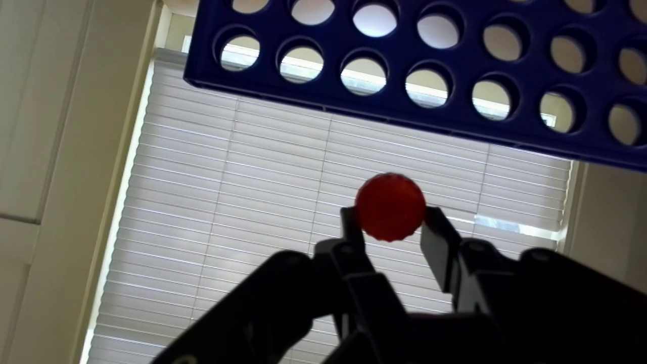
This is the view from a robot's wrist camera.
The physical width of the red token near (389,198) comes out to 3.0 centimeters.
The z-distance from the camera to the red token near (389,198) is 16.1 centimeters.
